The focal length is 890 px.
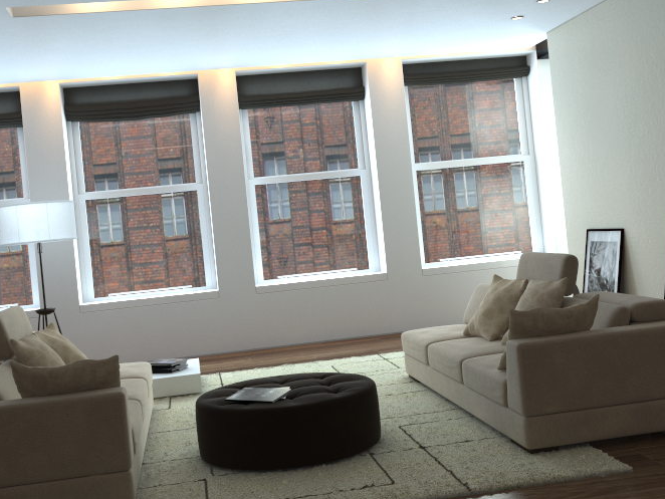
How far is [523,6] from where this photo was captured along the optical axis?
7.70m

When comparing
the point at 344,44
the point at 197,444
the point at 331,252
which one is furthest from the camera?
the point at 331,252

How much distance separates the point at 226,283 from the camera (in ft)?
31.2

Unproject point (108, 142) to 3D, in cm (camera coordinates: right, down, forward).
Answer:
(-244, -117, 964)

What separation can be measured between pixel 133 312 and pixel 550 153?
4941 millimetres

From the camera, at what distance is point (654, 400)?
4.69m

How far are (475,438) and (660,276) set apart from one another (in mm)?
3141

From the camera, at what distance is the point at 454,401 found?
579 cm

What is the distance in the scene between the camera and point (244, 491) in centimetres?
442

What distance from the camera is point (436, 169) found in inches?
402

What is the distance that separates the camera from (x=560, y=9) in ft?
26.1

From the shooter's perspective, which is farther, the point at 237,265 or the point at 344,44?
the point at 237,265

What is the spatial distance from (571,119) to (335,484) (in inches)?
214

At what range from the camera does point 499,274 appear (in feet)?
32.8

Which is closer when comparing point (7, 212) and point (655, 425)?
point (655, 425)

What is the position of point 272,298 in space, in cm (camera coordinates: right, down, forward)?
(-64, 53, 959)

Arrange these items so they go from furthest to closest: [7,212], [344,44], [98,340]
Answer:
[98,340] → [344,44] → [7,212]

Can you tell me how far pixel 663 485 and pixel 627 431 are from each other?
0.67 meters

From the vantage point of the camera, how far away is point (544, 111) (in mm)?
10053

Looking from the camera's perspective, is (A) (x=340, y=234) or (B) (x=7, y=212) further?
(A) (x=340, y=234)

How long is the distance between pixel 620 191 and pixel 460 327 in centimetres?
218

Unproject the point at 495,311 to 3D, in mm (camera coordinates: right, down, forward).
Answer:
(1111, 422, 6108)

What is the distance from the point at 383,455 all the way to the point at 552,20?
17.1ft
